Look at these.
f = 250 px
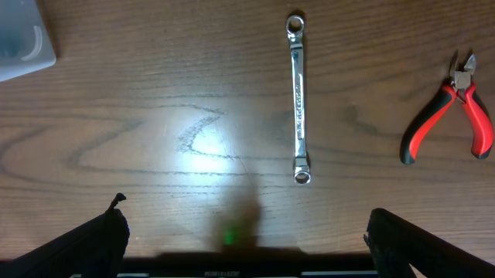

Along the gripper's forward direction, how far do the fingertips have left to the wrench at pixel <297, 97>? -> The wrench at pixel <297, 97>: 6.3 inches.
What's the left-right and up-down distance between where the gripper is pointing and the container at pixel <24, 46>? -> The move is 8.1 inches left and 2.1 inches up.
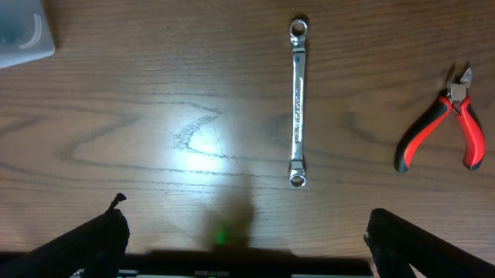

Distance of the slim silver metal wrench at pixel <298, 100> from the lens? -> Maybe 9.4 inches.
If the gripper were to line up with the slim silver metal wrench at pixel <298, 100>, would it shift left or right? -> Confirmed: right.
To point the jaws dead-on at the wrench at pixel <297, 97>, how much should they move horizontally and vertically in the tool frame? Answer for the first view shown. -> It needs 1.9 inches right and 0.3 inches up.
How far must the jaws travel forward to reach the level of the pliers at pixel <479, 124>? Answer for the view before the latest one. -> Roughly 5.7 inches ahead of the tips.
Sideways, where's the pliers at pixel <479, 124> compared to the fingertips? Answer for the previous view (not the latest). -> For the pliers at pixel <479, 124>: 8.5 inches right.
